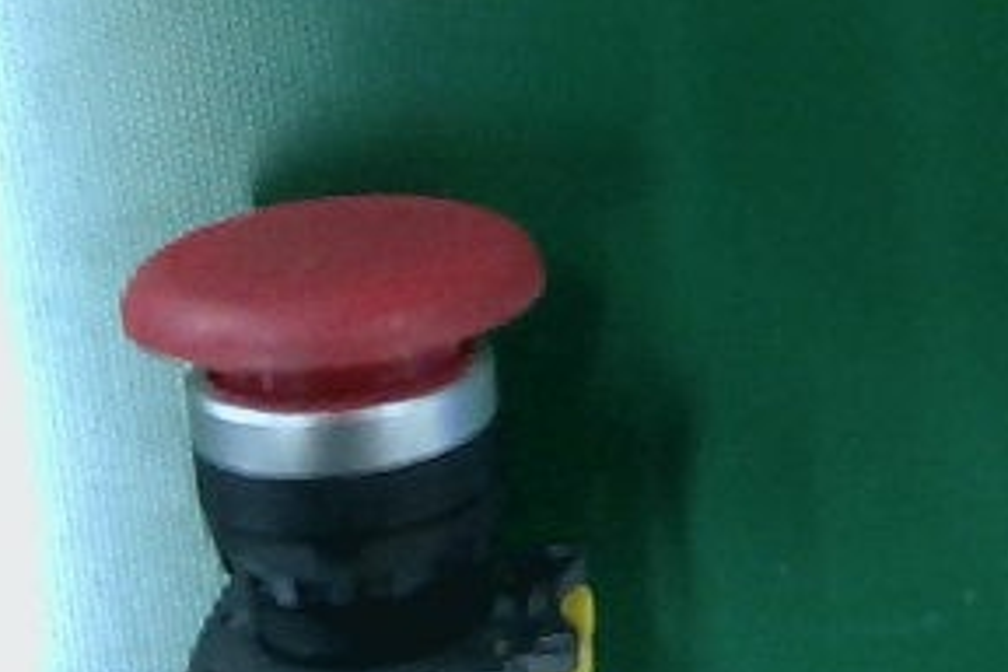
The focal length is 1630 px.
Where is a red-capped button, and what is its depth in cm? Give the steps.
Location: (362, 295)
Edges: (124, 302), (530, 302)
Apparent size = 530 - 124 = 406 px
Actual size ≈ 3.7 cm
Distance from the camera = focal length · actual size / apparent size = 1630 · 3.7 / 406 = 14.9 cm
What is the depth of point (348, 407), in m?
0.14
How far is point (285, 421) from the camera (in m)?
0.14
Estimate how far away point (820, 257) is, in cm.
16.6
